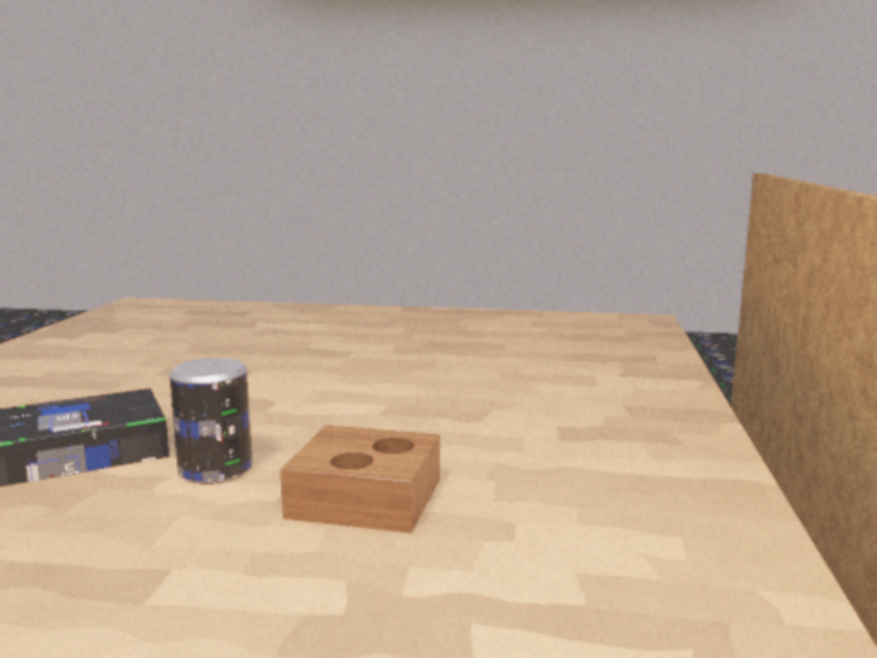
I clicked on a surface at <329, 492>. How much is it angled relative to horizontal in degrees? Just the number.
90
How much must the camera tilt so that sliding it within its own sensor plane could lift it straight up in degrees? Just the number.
14
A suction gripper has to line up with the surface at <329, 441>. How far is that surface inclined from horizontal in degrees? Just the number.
0
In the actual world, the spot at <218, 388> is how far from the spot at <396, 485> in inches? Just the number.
8
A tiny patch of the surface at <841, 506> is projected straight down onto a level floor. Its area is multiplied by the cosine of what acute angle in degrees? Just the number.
90
